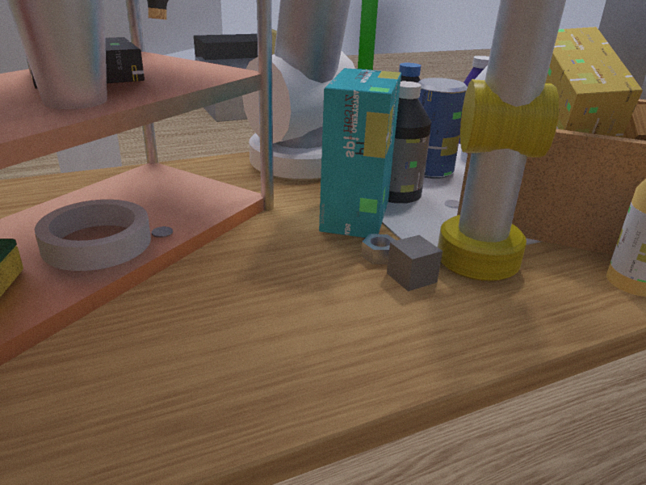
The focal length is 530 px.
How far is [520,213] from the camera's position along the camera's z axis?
1.895 feet

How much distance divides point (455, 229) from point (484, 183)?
61mm

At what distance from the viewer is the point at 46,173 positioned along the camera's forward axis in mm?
2484

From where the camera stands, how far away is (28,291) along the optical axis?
17.46 inches

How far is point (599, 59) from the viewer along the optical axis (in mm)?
551

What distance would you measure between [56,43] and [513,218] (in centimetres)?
46.1

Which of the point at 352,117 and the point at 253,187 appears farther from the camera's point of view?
the point at 253,187

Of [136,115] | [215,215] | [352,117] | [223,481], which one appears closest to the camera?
[223,481]

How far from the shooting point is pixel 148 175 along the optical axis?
26.37 inches

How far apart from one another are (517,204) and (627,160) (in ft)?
0.363

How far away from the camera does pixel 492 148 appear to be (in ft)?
1.509

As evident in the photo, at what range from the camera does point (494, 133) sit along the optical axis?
44.7 centimetres

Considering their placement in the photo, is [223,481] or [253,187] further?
[253,187]

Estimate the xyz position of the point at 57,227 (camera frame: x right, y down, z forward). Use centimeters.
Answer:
(-25.5, -1.4, 51.4)

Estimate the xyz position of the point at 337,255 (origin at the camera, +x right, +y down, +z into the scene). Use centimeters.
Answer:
(1.5, 1.4, 54.4)

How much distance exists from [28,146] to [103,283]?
0.139m

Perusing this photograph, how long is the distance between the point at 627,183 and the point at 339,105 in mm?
293

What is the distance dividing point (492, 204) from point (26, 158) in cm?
37.6

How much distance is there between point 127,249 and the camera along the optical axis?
0.486m

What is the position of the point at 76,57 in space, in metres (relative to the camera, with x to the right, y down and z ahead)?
(-0.184, -0.138, 0.399)

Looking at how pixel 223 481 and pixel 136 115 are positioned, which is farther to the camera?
pixel 136 115

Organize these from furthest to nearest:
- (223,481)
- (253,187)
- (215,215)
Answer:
(253,187) > (215,215) > (223,481)

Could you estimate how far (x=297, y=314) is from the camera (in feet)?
1.494
